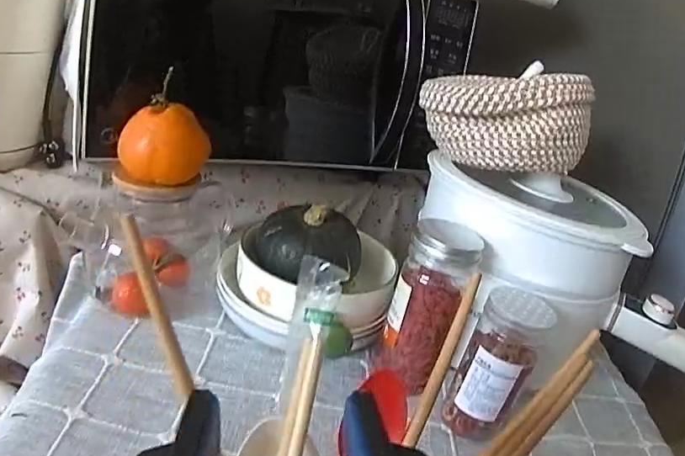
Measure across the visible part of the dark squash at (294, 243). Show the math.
Physical size ≈ 10.6 cm
Opposite edges: (244, 248), (359, 238)
Apparent size = √((359 − 244)² + (248 − 238)²) = 115 px
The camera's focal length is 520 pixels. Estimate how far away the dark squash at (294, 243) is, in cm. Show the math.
Distance from the camera = focal length × physical size / apparent size = 520 × 10.6 / 115 = 47.9 cm
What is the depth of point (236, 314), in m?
0.459
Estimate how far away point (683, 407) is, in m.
0.719
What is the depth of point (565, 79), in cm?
37.1
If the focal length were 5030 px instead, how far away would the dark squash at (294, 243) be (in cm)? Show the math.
Distance from the camera = focal length × physical size / apparent size = 5030 × 10.6 / 115 = 463.6 cm
